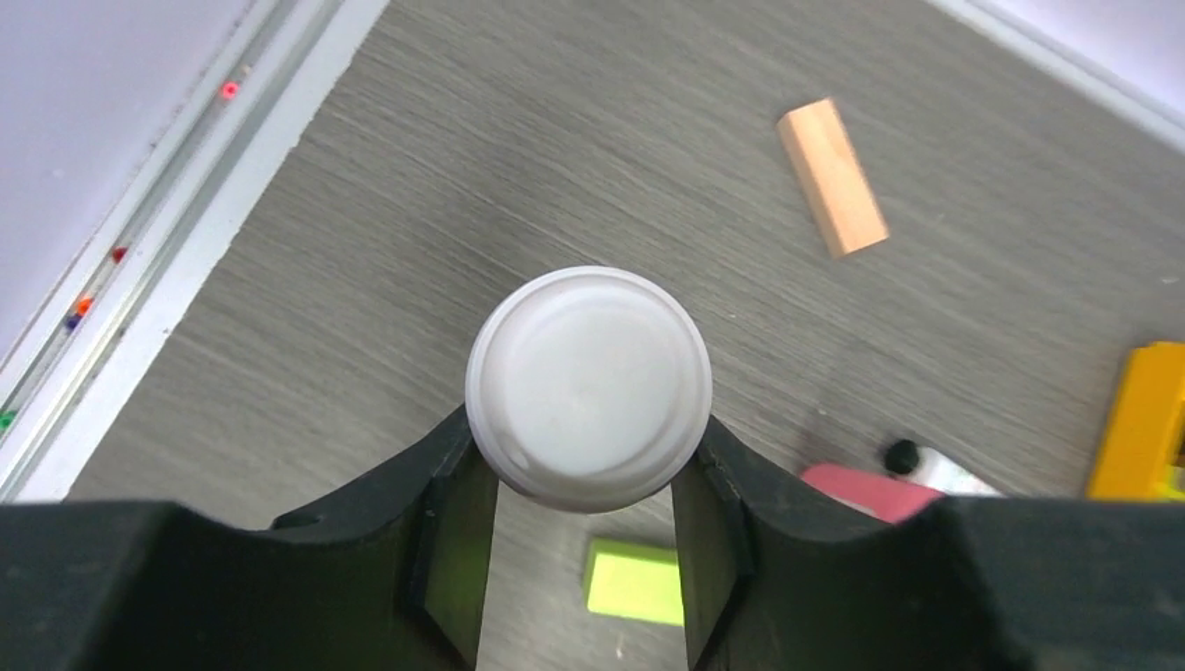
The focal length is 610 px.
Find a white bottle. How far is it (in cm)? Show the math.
Position in the image: (920, 464)
Opposite edges: (883, 453), (986, 484)
Size in the image = √((986 − 883)² + (484 − 453)²) = 108 px
Real size ≈ 4.9 cm
Depth = focal length × real size ÷ size in the image = 610 × 4.9 ÷ 108 = 27.7 cm
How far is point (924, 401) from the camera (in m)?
0.298
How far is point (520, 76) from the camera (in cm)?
29.4
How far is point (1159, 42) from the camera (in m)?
0.312
